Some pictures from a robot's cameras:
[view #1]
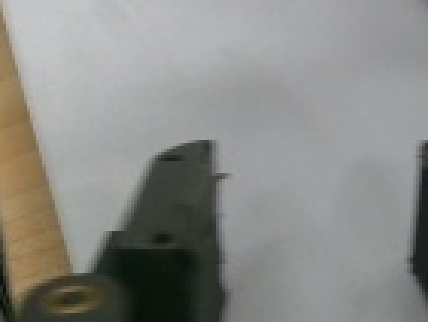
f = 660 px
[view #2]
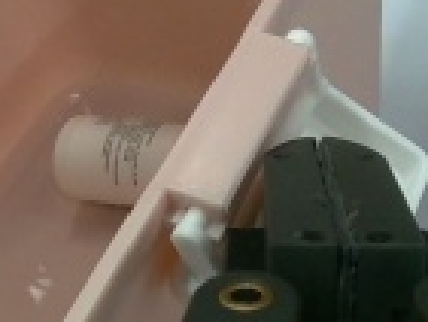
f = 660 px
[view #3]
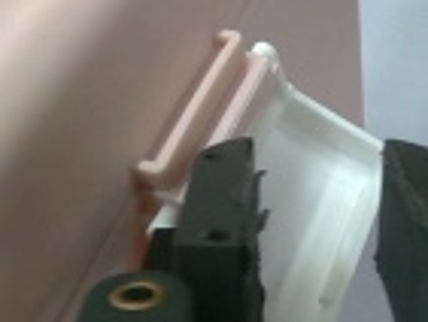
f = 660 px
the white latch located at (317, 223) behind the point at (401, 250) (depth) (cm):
3.0
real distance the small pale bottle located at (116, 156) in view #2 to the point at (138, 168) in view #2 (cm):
0.9
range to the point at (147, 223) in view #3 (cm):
10.3
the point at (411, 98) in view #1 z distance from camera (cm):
14.7
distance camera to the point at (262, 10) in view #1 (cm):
16.3
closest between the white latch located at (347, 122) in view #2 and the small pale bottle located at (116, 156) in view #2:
white latch
